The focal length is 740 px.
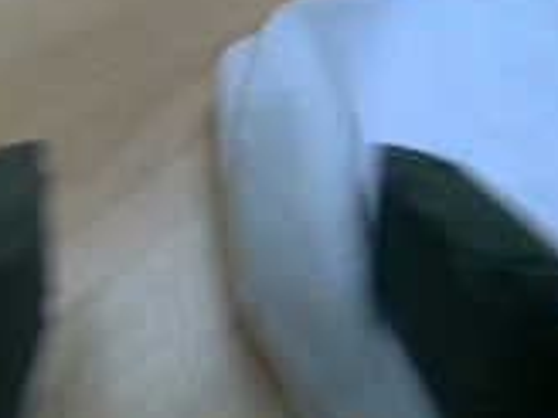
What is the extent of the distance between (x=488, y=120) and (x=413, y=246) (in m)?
0.063

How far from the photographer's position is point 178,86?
148 millimetres

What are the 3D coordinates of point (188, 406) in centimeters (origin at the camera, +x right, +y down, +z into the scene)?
(-1.5, 3.3, 12.2)

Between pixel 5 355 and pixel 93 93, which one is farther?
pixel 93 93

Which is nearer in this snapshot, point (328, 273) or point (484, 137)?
point (328, 273)

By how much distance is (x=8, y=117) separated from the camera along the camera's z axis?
0.458ft

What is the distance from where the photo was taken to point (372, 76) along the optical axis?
147 millimetres

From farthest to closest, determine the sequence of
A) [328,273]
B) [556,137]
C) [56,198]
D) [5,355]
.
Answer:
[556,137] > [56,198] > [328,273] > [5,355]

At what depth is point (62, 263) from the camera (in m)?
0.129

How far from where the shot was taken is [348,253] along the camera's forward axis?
10.9 centimetres

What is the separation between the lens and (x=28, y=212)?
8.8cm

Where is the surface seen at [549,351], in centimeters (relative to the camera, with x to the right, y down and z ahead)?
(2.8, 1.5, 8.2)

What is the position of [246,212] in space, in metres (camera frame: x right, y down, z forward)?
(-0.006, 0.001, 0.120)

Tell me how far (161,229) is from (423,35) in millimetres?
67

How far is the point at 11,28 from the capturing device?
0.487 ft

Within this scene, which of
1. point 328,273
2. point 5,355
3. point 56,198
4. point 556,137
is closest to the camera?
point 5,355

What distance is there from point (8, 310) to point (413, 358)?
5.0 centimetres

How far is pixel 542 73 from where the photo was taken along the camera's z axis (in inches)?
6.30

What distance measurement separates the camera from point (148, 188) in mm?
138

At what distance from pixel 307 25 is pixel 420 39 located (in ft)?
0.080

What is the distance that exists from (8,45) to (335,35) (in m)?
0.066

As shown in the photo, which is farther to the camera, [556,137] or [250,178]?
[556,137]
